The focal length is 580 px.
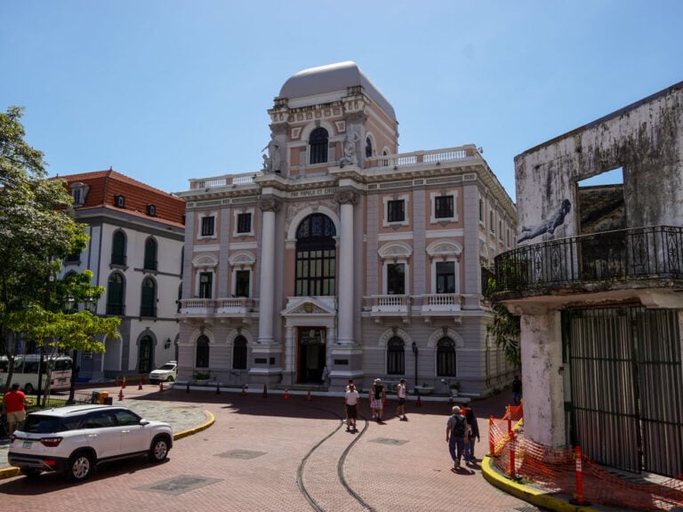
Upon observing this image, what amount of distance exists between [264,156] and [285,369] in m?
13.8

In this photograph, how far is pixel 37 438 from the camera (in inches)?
476

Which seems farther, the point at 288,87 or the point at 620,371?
the point at 288,87

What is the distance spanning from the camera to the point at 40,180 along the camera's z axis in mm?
21734

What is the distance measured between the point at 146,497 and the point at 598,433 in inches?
387

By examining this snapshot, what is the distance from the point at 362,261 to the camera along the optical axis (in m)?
34.2

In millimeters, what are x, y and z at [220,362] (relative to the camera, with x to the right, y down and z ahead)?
(-7704, 6794, 36969)

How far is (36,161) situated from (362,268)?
18.3m

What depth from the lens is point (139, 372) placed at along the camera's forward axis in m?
44.5

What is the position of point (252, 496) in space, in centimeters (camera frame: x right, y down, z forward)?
(-175, 472, 1134)

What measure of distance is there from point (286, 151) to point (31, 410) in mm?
21884

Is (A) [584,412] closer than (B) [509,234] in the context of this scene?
Yes

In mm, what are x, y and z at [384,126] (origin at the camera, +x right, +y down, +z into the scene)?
(2981, -8943, 39969)

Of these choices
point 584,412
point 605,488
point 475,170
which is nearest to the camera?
point 605,488

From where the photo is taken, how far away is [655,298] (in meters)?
10.6

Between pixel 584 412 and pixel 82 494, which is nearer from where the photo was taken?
pixel 82 494

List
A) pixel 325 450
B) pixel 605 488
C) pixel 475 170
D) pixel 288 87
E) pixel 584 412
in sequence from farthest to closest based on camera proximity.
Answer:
pixel 288 87, pixel 475 170, pixel 325 450, pixel 584 412, pixel 605 488

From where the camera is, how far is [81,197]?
44312 millimetres

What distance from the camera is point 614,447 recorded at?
12727 millimetres

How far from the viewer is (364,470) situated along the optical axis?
13727 millimetres

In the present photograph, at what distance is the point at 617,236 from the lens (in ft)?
42.4

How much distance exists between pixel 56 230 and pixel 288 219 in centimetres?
1711

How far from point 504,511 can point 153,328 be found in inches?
1571
